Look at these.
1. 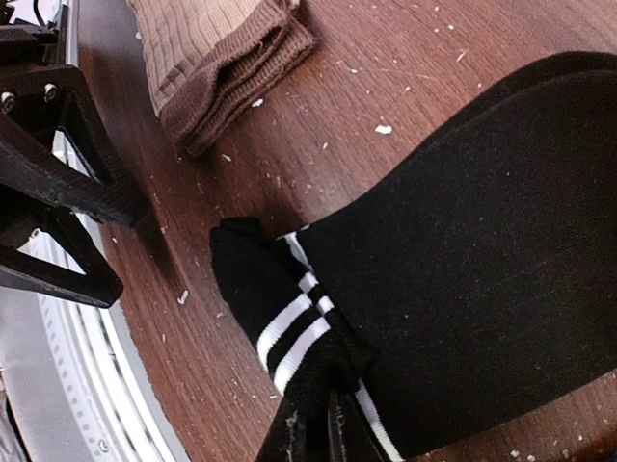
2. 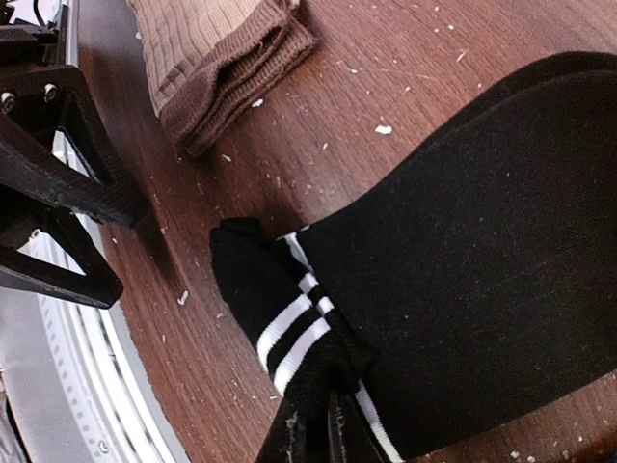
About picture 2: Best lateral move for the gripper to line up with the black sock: right.
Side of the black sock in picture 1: right.
